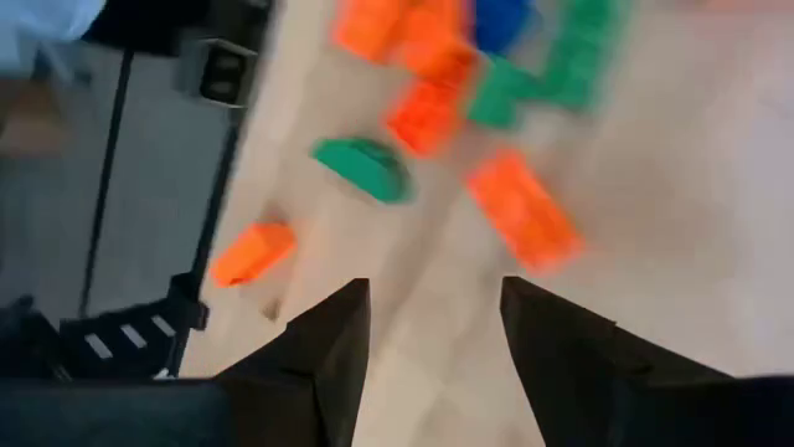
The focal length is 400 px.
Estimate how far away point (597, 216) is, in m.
0.205
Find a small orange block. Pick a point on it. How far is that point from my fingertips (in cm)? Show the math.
Where the fingertips would meet: pixel (436, 292), depth ≈ 10.9 cm
Small orange block: pixel (263, 243), depth ≈ 29.3 cm
Forward = object depth − fingertip depth = 29.3 − 10.9 = 18.4 cm
Right of the fingertips ≈ -10.9 cm
Down from the fingertips ≈ -0.4 cm
Straight-line distance = √(forward² + right² + down²) = √(18.4² + (-10.9)² + (-0.4)²) = 21.4 cm
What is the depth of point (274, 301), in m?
0.320
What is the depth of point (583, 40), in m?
0.186
